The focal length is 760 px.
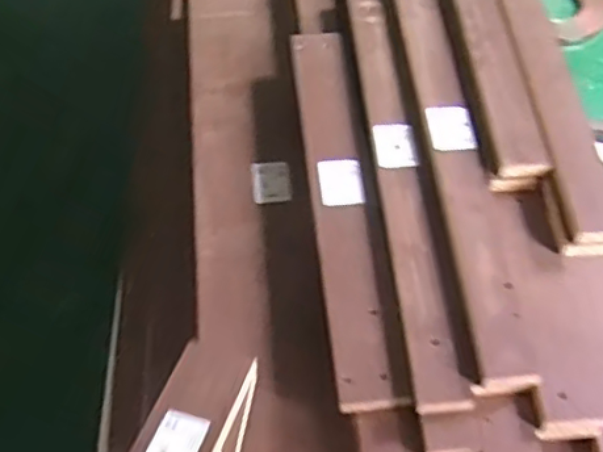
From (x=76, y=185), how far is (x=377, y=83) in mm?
834

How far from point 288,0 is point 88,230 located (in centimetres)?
67.3

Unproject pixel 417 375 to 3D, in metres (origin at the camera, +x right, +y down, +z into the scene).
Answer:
(0.104, 0.134, 0.677)

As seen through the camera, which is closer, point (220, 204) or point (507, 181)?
point (507, 181)

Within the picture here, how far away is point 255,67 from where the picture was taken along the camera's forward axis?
3.351ft

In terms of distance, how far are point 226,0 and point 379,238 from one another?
1.643 ft

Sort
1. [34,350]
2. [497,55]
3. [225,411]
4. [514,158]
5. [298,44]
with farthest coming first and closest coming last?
[34,350]
[298,44]
[497,55]
[514,158]
[225,411]

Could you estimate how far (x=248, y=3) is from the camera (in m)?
1.096

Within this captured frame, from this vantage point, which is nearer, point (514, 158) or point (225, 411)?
point (225, 411)

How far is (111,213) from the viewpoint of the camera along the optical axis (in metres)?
1.499

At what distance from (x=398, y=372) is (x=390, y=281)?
0.316 feet

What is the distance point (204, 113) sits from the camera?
3.184 ft

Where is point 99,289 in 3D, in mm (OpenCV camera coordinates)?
(-397, 125, 1512)

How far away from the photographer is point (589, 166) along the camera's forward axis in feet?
2.475

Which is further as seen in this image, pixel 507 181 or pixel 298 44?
pixel 298 44

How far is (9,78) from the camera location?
6.489 feet

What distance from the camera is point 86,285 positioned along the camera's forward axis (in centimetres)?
150.5

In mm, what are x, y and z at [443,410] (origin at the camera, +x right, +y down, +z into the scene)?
(124, 161, 658)

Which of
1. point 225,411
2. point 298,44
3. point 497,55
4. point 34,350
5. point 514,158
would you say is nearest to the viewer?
point 225,411

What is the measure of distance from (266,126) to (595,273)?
1.437 ft

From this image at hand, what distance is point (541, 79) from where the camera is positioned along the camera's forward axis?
808mm

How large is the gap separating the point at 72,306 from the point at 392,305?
950mm

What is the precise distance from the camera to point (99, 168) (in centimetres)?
152.1
